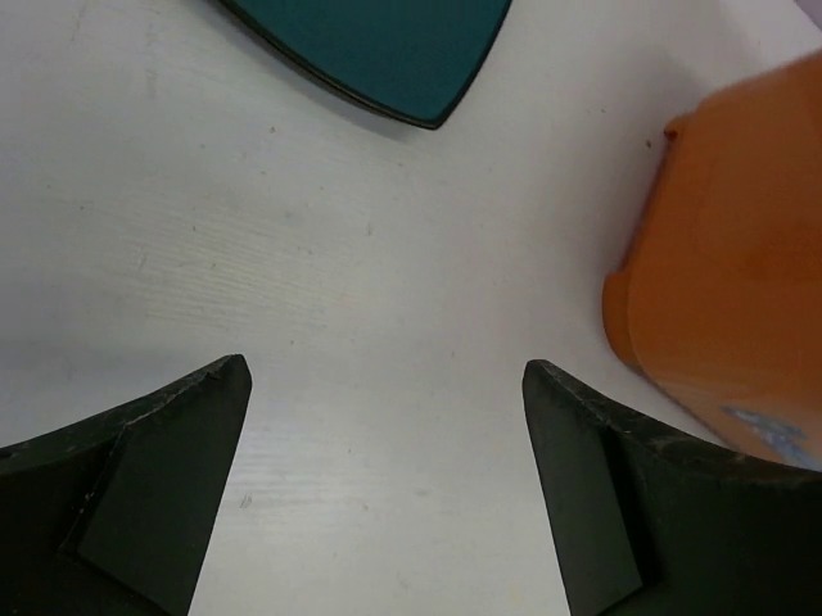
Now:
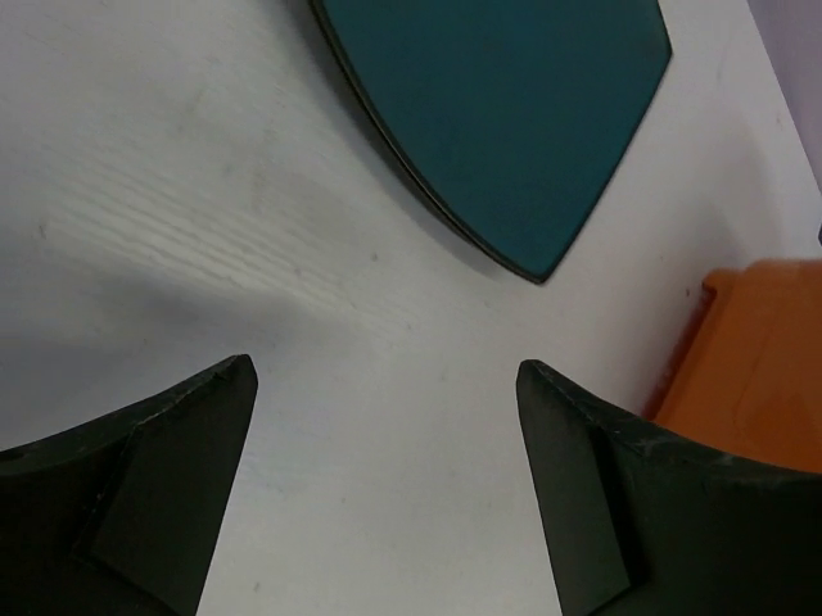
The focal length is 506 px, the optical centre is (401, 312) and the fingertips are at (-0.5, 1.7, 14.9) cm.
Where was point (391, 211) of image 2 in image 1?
[281, 89]
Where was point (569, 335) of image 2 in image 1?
[505, 190]
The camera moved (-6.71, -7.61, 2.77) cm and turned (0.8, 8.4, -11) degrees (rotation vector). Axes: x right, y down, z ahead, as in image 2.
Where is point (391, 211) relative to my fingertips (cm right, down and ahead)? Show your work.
Same point in image 1: (281, 89)
Lens distortion: small
With the camera's turn undone = (281, 89) rotated by (-0.8, -8.4, 11) degrees = (248, 62)
Shift in y = 62 - 211 = -149 px
Pixels from centre = 62 - 312 = -250 px
Depth = (focal length * move down - pixels from centre * move ahead) / shift = (506 * (-7.61) - (-250) * 2.77) / (-149) = (-3850.66 - (-692.5)) / (-149) = -3158.16 / (-149) = 21.2 cm
Right of the camera = (x - centre x) * depth / focal length = (391 - 401) * 21.2 / 506 = -0.4 cm
Down from the camera = (y - centre y) * depth / focal length = (211 - 312) * 21.2 / 506 = -4.2 cm
From the fingertips = (right, down, depth) - fingertips = (-0.4, -4.2, 21.2) - (-0.5, 1.7, 14.9) = (0.1, -5.9, 6.3) cm
If I closed now, would that point be between the fingertips? no
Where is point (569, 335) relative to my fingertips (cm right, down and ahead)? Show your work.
Same point in image 1: (505, 190)
Lens distortion: small
With the camera's turn undone = (505, 190) rotated by (-0.8, -8.4, 11) degrees = (450, 215)
Shift in y = 215 - 335 = -120 px
Pixels from centre = 215 - 312 = -97 px
Depth = (focal length * move down - pixels from centre * move ahead) / shift = (506 * (-7.61) - (-97) * 2.77) / (-120) = (-3850.66 - (-268.69)) / (-120) = -3581.97 / (-120) = 29.8 cm
Right of the camera = (x - centre x) * depth / focal length = (569 - 401) * 29.8 / 506 = 9.9 cm
Down from the camera = (y - centre y) * depth / focal length = (335 - 312) * 29.8 / 506 = 1.4 cm
From the fingertips = (right, down, depth) - fingertips = (9.9, 1.4, 29.8) - (-0.5, 1.7, 14.9) = (10.4, -0.3, 14.9) cm
If I closed now, would that point be between the fingertips? no
